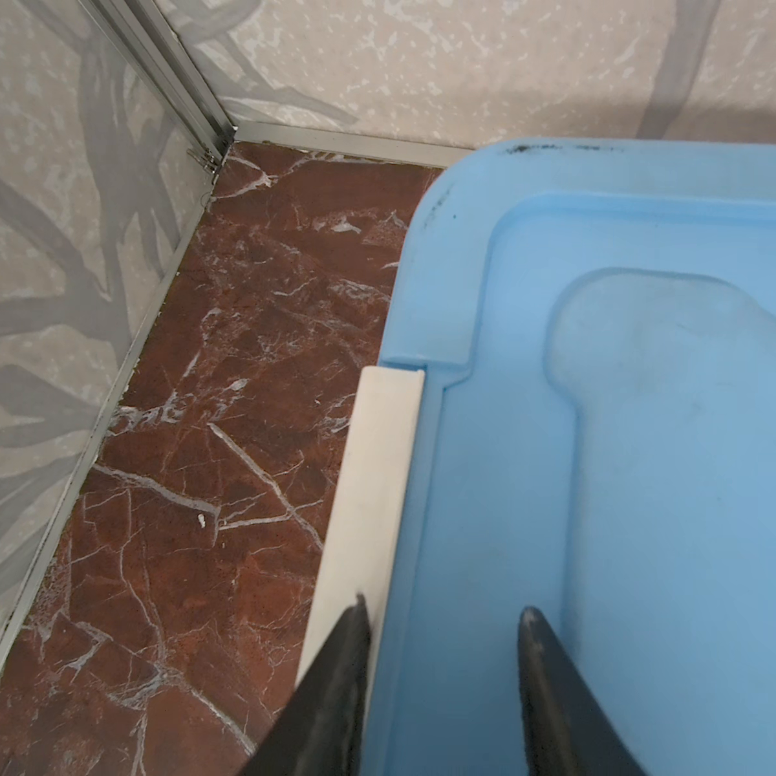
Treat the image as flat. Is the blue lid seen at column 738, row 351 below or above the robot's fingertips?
above

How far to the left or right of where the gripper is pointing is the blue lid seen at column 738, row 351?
73 mm right

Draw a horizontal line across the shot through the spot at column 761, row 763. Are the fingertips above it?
yes

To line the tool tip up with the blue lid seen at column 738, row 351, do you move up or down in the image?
up

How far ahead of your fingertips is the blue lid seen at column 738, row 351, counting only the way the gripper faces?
roughly 37 mm

